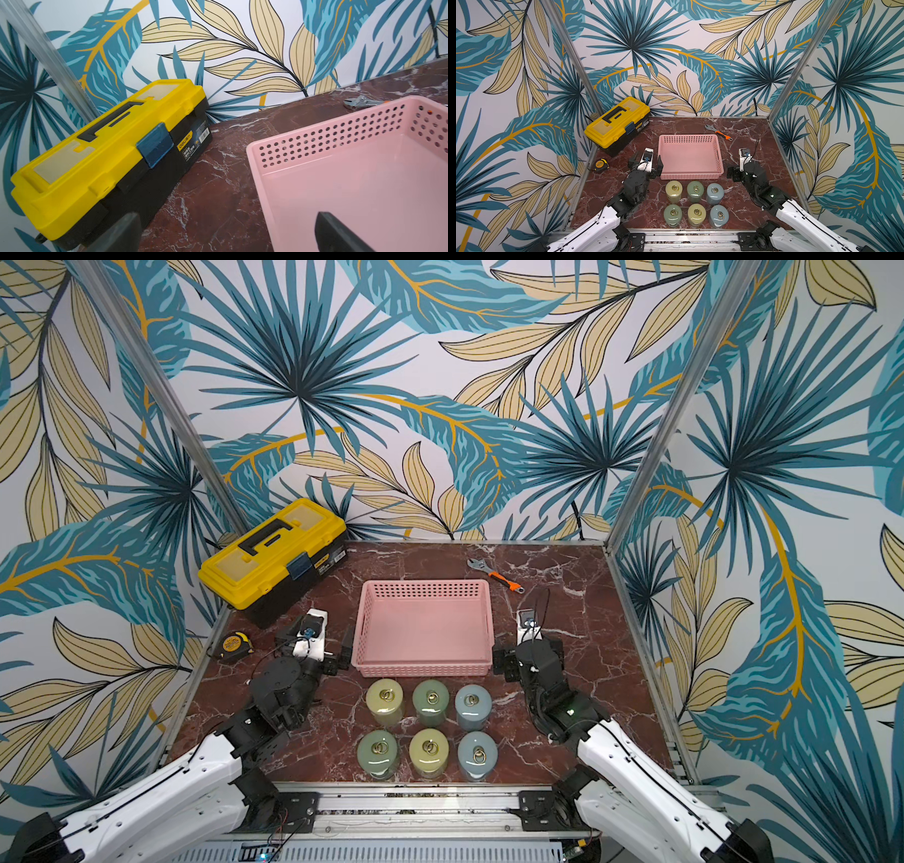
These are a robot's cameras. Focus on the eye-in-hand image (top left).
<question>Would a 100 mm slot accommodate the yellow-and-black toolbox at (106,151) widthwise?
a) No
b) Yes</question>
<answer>a</answer>
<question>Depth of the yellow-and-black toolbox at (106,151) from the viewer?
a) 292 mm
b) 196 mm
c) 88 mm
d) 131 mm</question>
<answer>a</answer>
